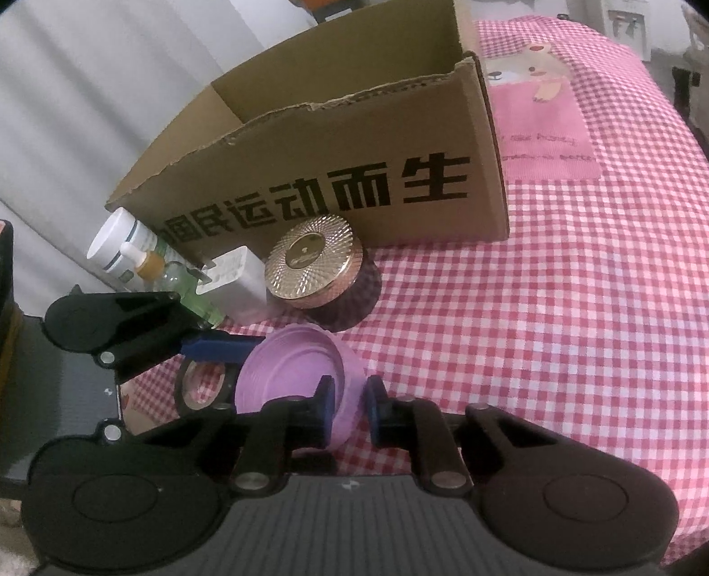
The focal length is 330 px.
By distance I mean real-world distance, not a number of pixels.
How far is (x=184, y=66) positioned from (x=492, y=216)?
1504 mm

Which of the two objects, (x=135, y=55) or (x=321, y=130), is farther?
(x=135, y=55)

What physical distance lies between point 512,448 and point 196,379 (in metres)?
0.224

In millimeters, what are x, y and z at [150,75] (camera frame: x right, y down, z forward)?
(-805, -859, 959)

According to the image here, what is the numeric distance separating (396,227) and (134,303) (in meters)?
0.159

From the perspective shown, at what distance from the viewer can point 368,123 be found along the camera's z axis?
5.25 inches

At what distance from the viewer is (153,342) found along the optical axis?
145mm

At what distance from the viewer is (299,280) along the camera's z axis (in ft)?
0.566

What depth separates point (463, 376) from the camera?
0.154 meters

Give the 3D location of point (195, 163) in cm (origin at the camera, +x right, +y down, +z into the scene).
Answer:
(-9.3, -7.5, 17.4)

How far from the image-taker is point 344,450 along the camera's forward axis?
5.86 inches

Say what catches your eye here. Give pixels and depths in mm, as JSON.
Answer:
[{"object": "gold-capped jar", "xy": [315, 266], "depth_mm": 173}, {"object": "checked counter", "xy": [557, 334], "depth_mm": 142}, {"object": "purple lid", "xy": [293, 383], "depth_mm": 169}, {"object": "cardboard box", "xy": [354, 176], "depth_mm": 165}]

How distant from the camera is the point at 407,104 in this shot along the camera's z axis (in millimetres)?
120

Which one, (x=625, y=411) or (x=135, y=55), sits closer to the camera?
(x=625, y=411)

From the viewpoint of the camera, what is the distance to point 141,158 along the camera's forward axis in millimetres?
271

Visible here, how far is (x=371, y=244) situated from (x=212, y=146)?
0.380 feet

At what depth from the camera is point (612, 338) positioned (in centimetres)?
12.7

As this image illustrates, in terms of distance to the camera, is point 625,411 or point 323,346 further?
point 323,346
